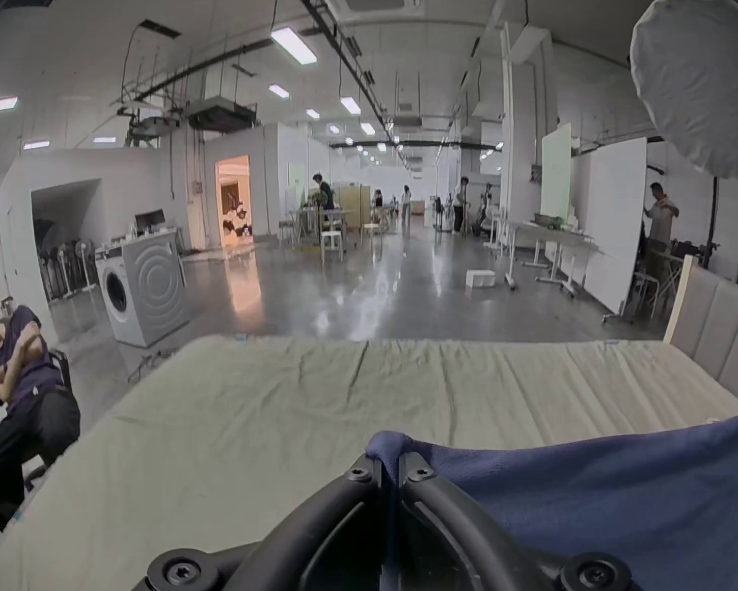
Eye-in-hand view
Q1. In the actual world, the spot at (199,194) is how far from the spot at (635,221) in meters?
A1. 8.31

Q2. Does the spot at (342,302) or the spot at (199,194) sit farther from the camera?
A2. spot at (199,194)

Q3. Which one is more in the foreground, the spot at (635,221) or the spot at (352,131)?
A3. spot at (635,221)

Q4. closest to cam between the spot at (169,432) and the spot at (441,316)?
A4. spot at (169,432)

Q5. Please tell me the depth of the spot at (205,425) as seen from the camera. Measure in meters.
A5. 0.57

